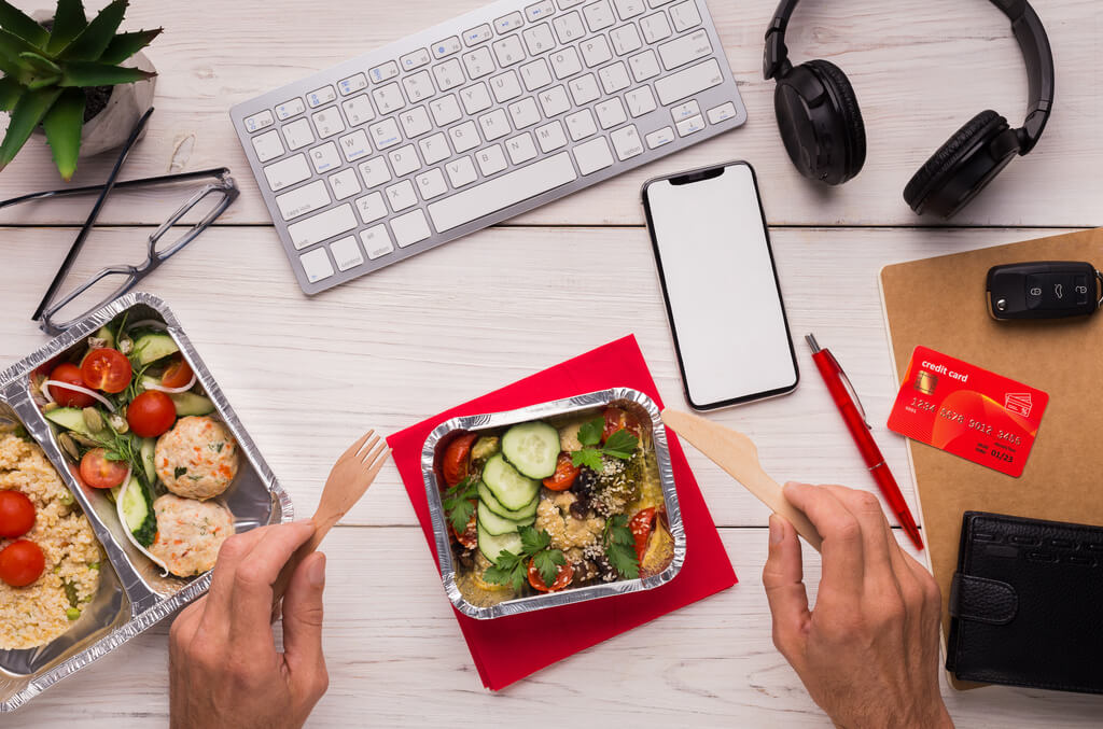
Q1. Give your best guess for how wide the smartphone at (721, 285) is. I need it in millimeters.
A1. 69mm

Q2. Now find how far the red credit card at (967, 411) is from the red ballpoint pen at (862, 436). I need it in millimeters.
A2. 67mm

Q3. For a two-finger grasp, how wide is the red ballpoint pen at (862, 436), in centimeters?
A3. 1.2cm

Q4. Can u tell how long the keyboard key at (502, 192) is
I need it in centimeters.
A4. 9.0cm

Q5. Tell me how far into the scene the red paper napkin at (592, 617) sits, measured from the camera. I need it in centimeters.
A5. 59.1cm

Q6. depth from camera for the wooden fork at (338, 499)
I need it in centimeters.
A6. 53.6cm

